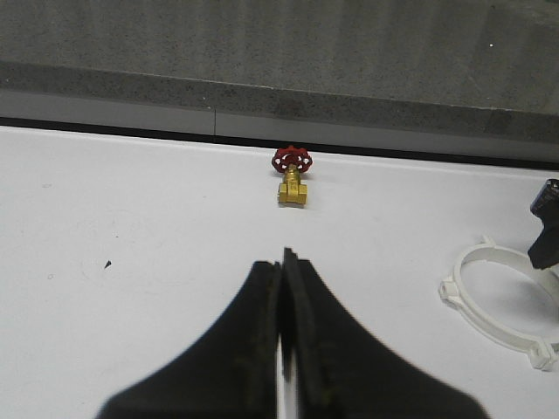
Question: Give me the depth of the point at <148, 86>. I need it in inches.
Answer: around 21.7 in

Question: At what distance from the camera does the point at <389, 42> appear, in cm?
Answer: around 71.6 cm

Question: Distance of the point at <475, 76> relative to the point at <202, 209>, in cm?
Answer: around 44.8 cm

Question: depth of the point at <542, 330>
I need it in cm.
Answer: around 41.9 cm

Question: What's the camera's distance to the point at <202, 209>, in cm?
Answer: around 50.2 cm

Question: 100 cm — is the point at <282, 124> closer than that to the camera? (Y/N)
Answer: Y

